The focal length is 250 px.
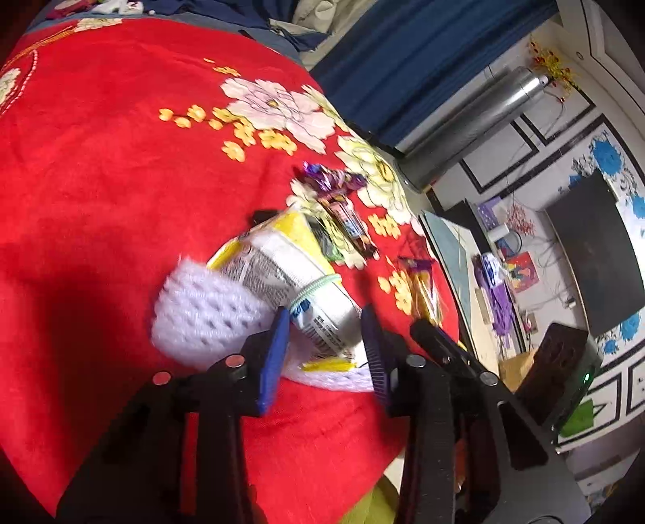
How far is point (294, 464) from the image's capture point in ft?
0.348

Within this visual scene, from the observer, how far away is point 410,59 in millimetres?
1314

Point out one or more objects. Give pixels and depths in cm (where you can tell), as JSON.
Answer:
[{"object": "white foam net", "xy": [201, 319]}, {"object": "white-and-yellow snack bag", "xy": [281, 274], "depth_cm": 11.5}]

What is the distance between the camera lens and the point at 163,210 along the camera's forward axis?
0.133 meters

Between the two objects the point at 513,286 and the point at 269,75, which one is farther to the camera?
the point at 513,286

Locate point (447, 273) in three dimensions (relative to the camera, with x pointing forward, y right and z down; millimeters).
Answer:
(775, 427, 55)

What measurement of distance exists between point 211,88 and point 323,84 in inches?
63.21

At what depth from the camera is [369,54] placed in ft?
4.123

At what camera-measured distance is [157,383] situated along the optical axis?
2.43 inches

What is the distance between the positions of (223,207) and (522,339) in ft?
6.704

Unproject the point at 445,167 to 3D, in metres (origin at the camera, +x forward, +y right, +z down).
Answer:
(2.069, 1.178, -0.860)

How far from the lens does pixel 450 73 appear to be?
1393mm

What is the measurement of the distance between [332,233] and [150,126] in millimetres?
192

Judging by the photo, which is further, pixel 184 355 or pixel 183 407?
pixel 184 355

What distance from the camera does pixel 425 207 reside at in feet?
7.453

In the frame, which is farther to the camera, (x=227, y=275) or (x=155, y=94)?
(x=155, y=94)

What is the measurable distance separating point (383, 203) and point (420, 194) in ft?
7.581

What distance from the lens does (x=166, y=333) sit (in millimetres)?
98
